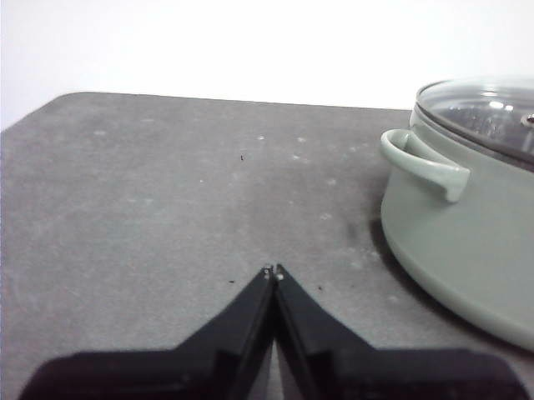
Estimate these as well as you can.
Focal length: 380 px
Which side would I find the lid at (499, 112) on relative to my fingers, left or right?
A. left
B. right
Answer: B
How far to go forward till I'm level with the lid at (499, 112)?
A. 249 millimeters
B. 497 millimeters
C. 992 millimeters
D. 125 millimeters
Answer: A
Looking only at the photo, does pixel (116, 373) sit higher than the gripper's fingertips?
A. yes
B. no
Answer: B
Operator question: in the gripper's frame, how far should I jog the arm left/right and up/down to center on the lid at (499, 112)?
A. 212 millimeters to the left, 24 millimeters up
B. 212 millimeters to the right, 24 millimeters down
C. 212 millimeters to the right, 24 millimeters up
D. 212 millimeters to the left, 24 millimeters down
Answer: C
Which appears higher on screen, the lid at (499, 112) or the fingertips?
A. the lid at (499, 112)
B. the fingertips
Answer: A
